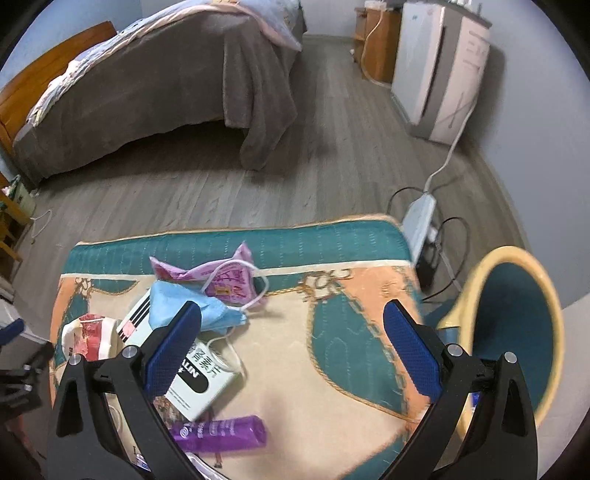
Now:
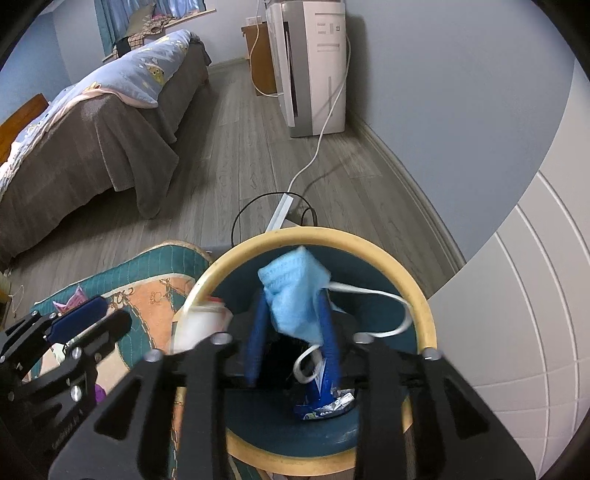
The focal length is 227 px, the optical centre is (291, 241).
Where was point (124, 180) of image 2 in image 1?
[241, 116]
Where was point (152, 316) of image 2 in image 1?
hidden
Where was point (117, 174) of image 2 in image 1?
[234, 106]
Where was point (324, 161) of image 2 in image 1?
[443, 171]
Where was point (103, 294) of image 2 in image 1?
[281, 269]
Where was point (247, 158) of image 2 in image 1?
[369, 140]
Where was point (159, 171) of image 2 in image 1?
[276, 121]
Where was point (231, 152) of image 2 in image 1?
[349, 127]
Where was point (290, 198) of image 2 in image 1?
[433, 201]
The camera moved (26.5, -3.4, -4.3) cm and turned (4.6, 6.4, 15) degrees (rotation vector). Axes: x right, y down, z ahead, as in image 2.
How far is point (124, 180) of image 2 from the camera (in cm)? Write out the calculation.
Same point in image 1: (241, 116)
Lens distortion: too large to triangulate
Depth by eye: about 54.6 cm
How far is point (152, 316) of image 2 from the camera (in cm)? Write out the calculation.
Same point in image 1: hidden, so can't triangulate
Depth by eye: about 23.9 cm
